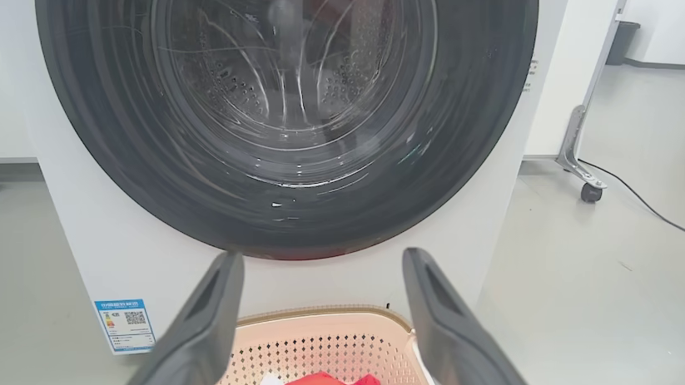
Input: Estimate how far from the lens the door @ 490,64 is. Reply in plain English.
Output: Seen from the camera, the door @ 490,64 lies at a depth of 0.423 m.
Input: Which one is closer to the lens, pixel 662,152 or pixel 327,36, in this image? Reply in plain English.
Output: Of pixel 662,152 and pixel 327,36, the camera is closer to pixel 327,36.
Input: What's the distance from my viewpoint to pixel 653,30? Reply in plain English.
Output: Pixel 653,30 has a depth from the camera of 2.953 m.
